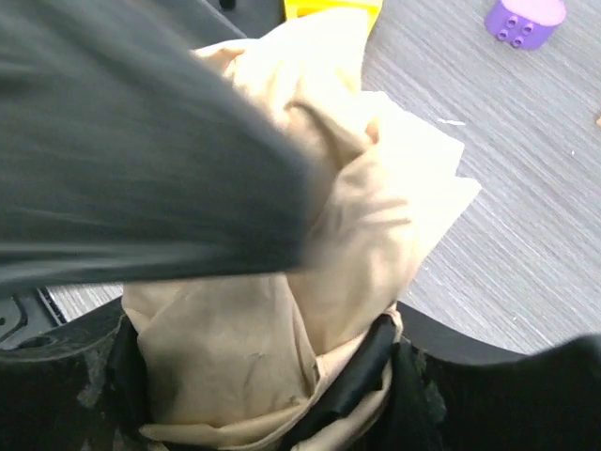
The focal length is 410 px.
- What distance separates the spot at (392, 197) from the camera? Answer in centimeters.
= 8.6
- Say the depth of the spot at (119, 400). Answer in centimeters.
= 7.3
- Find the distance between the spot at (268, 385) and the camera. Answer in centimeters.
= 8.3
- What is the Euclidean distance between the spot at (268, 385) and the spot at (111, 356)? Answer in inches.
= 1.2
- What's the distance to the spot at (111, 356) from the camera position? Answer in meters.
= 0.070
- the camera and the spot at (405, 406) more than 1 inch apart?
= Yes.
